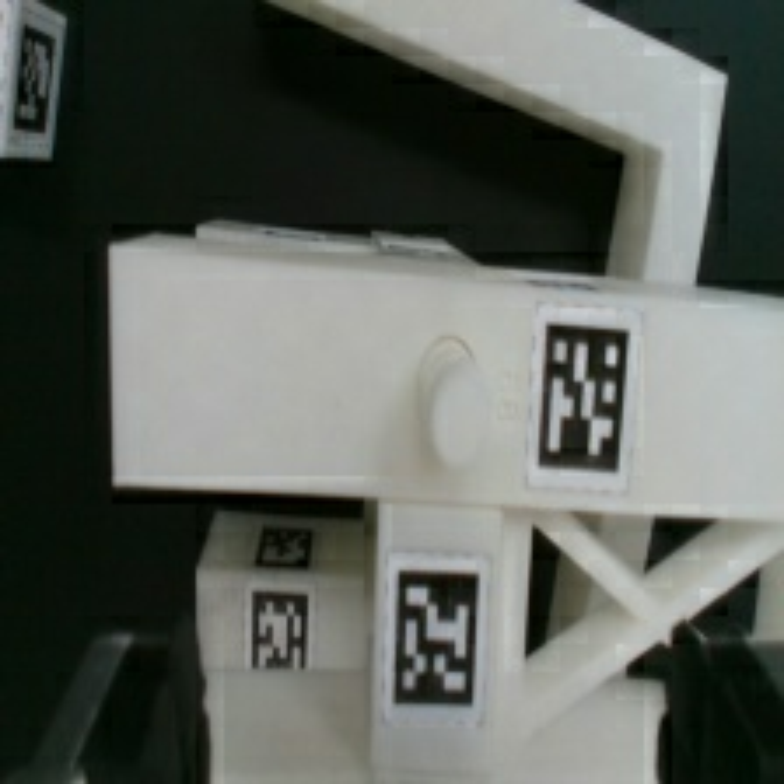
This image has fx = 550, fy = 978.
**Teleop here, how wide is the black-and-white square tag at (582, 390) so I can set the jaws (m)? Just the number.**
0.025

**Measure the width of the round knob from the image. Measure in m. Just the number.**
0.014

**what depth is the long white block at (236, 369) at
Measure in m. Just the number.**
0.125

